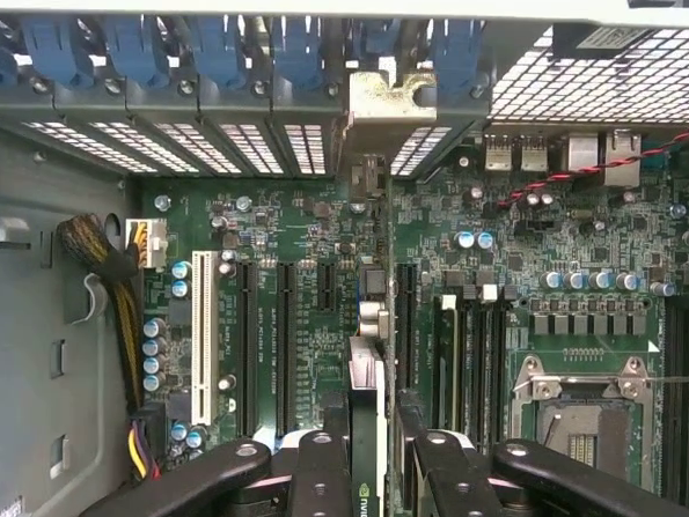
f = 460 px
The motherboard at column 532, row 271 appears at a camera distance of 9.4 inches.
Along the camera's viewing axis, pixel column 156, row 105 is 5.0 inches out.
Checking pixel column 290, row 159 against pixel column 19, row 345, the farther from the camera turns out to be pixel column 290, row 159.
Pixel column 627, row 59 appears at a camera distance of 5.5 inches.
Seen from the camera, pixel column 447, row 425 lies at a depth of 9.2 inches.
